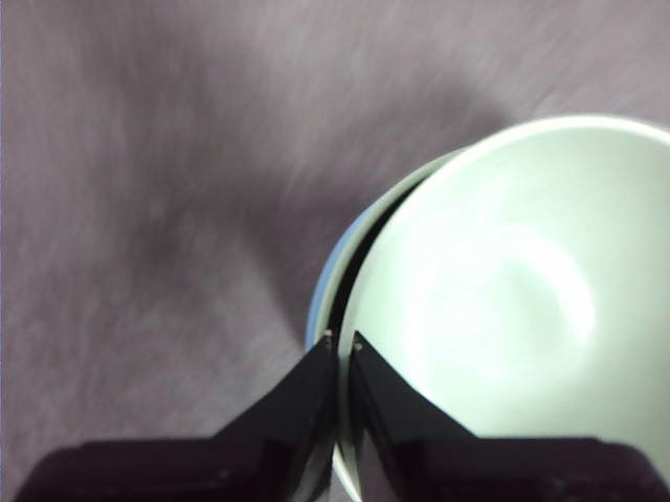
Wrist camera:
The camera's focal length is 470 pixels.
**Question:** Please tell me the depth of the point at column 492, row 228 as seen from the camera. I need it in inches.
**Answer:** 6.9 in

**Question:** Give the range difference of the point at column 463, row 64 relative to the point at column 403, row 212. I need it in inches.
**Answer:** 5.5 in

**Question:** Depth check: which is nearer the camera, the point at column 575, row 245 or the point at column 6, row 99?
**Answer:** The point at column 575, row 245

**Question:** Report the depth value at the point at column 505, row 212. I need it in inches.
**Answer:** 6.7 in

**Question:** Estimate the distance between the camera and the point at column 428, row 322. I need it in inches.
**Answer:** 7.0 in

**Question:** Give an estimate of the distance between the point at column 403, row 212 and the point at column 505, row 212. I need it in inches.
**Answer:** 2.7 in

